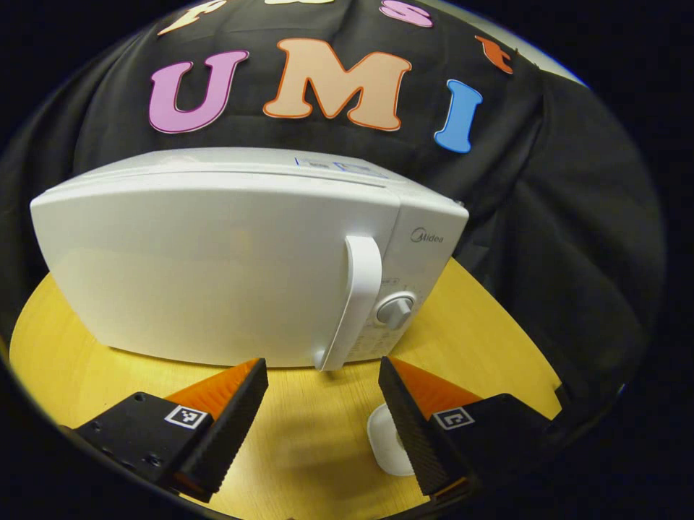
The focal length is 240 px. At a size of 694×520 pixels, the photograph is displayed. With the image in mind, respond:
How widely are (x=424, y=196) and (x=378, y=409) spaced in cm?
25.8

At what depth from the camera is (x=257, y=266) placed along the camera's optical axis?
147mm

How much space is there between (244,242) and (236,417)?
0.12 m

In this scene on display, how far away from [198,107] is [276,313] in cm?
59.8

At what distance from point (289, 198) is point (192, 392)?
0.13 metres

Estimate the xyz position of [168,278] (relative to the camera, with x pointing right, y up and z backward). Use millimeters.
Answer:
(-132, -15, -133)

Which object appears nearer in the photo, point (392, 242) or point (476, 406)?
point (476, 406)

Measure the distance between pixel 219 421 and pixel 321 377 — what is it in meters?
0.21

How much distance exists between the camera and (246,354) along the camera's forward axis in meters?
0.21

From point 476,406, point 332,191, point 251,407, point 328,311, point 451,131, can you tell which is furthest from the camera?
point 451,131

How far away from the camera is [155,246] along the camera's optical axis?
0.12 metres

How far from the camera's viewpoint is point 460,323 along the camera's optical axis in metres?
0.40

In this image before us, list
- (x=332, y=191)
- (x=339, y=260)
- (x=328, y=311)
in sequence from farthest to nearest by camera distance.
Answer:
(x=328, y=311), (x=339, y=260), (x=332, y=191)

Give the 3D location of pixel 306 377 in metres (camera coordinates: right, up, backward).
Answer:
(-0.046, -0.162, -0.244)

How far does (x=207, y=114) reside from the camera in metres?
0.38

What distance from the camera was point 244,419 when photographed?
0.262 feet

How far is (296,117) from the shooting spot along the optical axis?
1.401ft

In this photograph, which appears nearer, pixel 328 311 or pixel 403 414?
pixel 403 414

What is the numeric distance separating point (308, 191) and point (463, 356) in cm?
37.4

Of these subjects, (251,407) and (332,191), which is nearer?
(251,407)

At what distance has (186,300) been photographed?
149mm

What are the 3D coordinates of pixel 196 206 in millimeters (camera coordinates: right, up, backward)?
(-88, 37, -113)

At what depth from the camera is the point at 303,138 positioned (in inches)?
18.44
